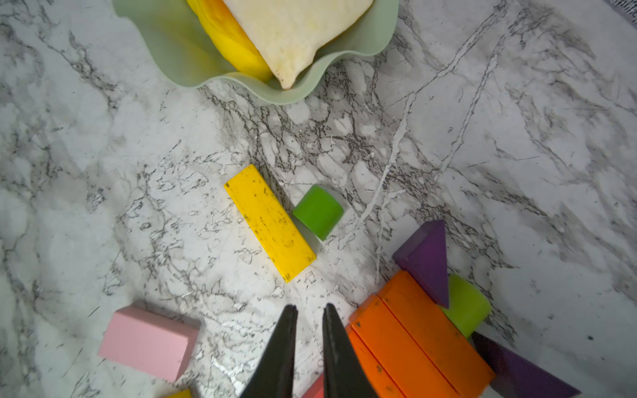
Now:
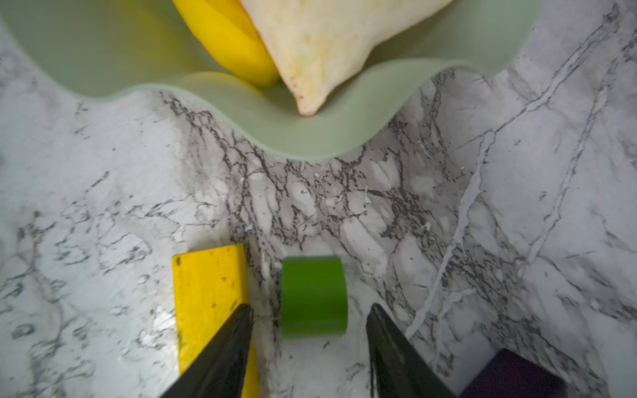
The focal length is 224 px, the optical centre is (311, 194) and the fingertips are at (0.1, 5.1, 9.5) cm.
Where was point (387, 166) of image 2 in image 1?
[344, 121]
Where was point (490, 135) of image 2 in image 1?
[412, 95]
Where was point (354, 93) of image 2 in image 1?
[310, 74]
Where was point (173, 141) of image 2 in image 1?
[214, 119]
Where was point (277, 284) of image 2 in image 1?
[281, 193]
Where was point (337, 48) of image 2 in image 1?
[298, 53]
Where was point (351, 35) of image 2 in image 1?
[304, 45]
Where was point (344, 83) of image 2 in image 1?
[304, 70]
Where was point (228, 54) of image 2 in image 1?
[243, 64]
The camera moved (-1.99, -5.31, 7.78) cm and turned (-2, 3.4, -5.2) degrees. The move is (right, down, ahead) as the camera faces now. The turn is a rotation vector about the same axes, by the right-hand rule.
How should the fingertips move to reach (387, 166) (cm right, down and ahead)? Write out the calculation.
In image 1: (344, 121)
Lens distortion: small, but non-square pixels can throw off triangulation
Depth ≈ 13.1 cm
Right of the camera = (x - centre x) · depth / focal length = (387 - 311) · 13.1 / 224 = 4.4 cm
Down from the camera = (y - centre y) · depth / focal length = (166 - 194) · 13.1 / 224 = -1.6 cm
From the fingertips = (right, down, depth) - fingertips = (4.4, -1.6, 13.1) - (0.1, 5.1, 9.5) = (4.3, -6.7, 3.6) cm
If I closed now, would that point be between the fingertips? no
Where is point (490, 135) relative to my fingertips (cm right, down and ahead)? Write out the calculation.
In image 1: (412, 95)
Lens distortion: small
With the camera's turn undone = (412, 95) rotated by (2, -3.4, 5.2) degrees = (407, 97)
Parallax in x = 407 - 490 = -83 px
Pixels from centre = 407 - 311 = 96 px
Depth = (focal length · move right - pixels from centre · move ahead) / parallax = (224 · (-1.99) - 96 · 7.78) / (-83) = (-445.76 - 746.88) / (-83) = -1192.64 / (-83) = 14.4 cm
Right of the camera ≈ 11.6 cm
Down from the camera ≈ -3.5 cm
From the fingertips = (right, down, depth) - fingertips = (11.6, -3.5, 14.4) - (0.1, 5.1, 9.5) = (11.5, -8.6, 4.9) cm
If I closed now, would that point be between the fingertips? no
